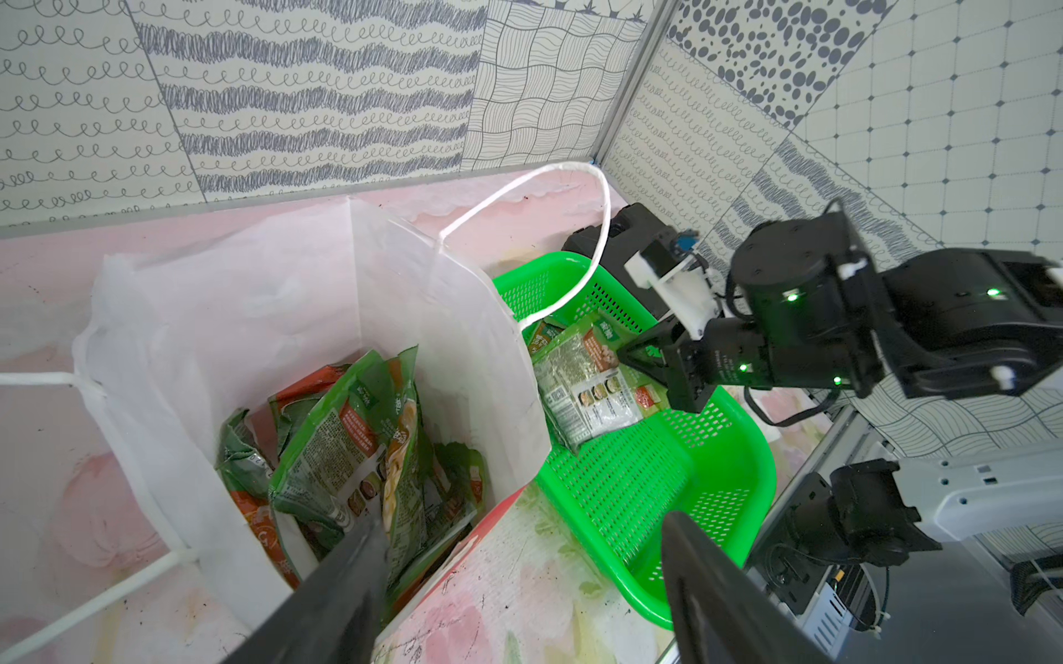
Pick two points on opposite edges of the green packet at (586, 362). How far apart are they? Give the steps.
Physical size ~ 12.9 cm
Opposite edges: (569, 326), (618, 429)
Size in the image = sqrt((618 - 569)**2 + (429 - 326)**2) = 114 px
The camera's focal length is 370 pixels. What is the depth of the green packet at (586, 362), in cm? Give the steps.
Depth = focal length * physical size / size in the image = 370 * 12.9 / 114 = 41.9 cm
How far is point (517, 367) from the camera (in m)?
0.214
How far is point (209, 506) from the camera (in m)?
0.153
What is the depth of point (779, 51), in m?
0.620
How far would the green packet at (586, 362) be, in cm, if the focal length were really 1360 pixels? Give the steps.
Depth = focal length * physical size / size in the image = 1360 * 12.9 / 114 = 153.9 cm
